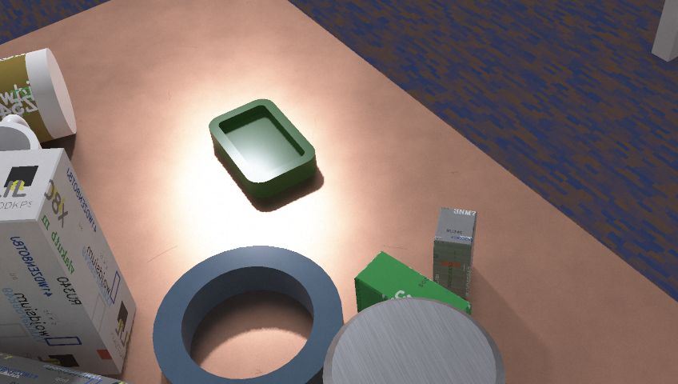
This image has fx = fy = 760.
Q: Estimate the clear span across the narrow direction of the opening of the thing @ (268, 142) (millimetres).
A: 39 millimetres
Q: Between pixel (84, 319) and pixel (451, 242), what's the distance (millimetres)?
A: 202 millimetres
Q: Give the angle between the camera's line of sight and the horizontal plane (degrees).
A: 46°
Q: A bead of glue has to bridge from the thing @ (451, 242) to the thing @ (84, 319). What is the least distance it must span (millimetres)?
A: 184 millimetres
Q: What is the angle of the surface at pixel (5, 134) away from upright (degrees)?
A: 1°
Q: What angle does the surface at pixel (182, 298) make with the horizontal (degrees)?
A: 0°
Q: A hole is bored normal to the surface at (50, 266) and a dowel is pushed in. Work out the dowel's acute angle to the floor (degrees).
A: 0°
